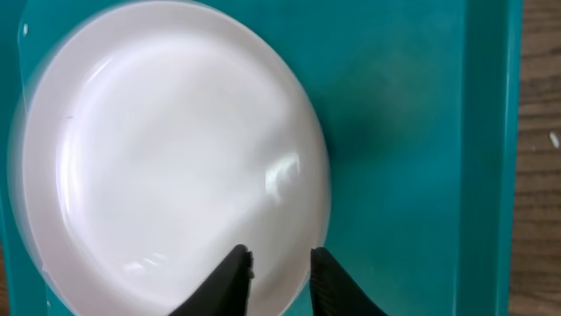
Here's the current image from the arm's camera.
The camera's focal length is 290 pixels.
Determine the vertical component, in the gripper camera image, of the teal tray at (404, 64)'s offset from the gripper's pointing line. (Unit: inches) up by 2.1 in
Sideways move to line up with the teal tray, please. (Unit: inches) right by 2.4 in
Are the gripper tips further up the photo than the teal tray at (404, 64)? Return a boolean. false
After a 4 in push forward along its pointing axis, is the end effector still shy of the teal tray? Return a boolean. false
